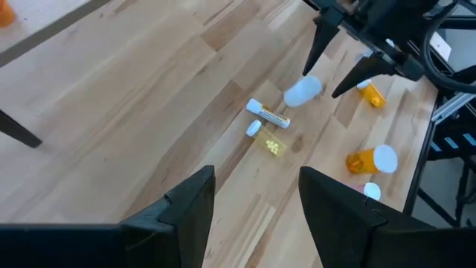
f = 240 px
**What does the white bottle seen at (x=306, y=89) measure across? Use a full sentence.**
The white bottle seen at (x=306, y=89) is roughly 3.1cm across.

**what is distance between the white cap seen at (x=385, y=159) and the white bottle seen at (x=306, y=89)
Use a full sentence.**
The distance from the white cap seen at (x=385, y=159) to the white bottle seen at (x=306, y=89) is 16.8cm.

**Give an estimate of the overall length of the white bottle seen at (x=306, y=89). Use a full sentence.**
The actual length of the white bottle seen at (x=306, y=89) is close to 6.6cm.

